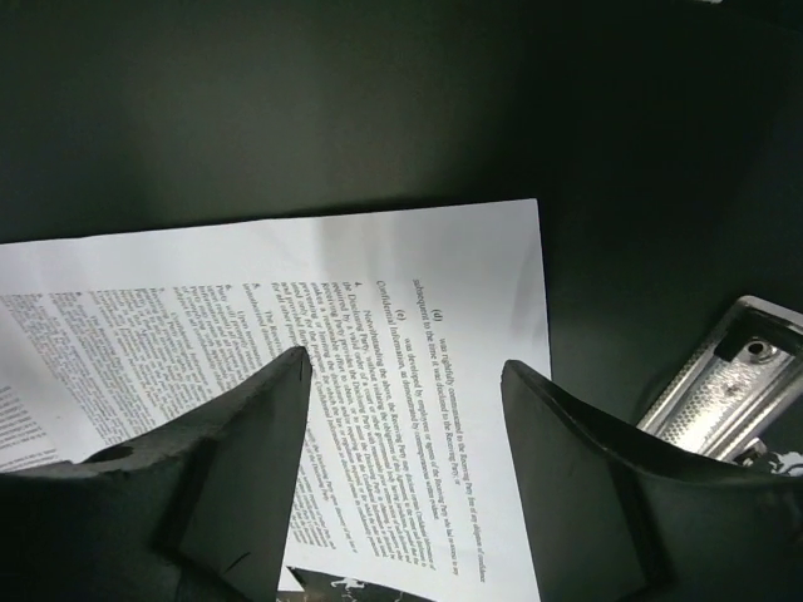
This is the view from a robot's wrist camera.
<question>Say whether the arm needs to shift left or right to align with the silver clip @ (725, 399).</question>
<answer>right</answer>
